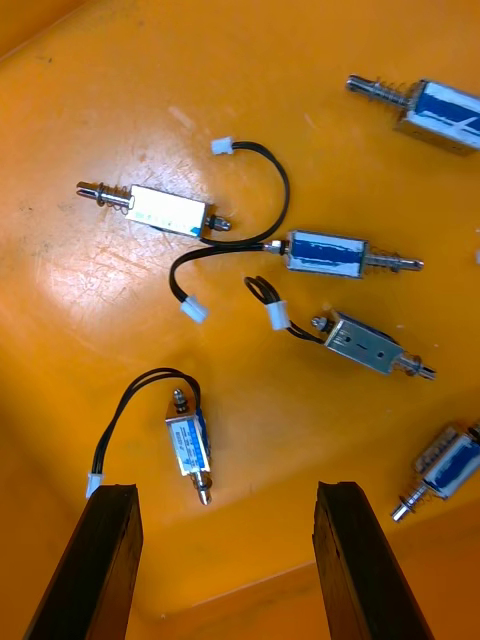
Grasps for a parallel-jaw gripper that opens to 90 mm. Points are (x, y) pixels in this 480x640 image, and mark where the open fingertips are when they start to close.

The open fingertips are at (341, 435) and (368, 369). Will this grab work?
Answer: No

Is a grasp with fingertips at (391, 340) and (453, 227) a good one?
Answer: No

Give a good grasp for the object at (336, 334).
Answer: [[326, 374], [377, 295]]

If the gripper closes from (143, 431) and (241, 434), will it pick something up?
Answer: Yes

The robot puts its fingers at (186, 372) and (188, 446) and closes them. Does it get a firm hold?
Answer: No

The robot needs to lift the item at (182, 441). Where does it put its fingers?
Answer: [[154, 434], [230, 420]]

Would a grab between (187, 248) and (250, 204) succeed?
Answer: No

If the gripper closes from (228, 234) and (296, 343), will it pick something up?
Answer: Yes

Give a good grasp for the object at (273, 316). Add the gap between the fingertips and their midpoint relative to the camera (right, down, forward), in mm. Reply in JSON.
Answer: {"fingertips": [[258, 231], [271, 345]], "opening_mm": 43, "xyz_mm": [13, -7, 147]}

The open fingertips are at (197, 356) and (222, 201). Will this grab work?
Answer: Yes

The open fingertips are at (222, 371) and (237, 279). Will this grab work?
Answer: No

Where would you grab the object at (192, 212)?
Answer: [[178, 337], [212, 151]]

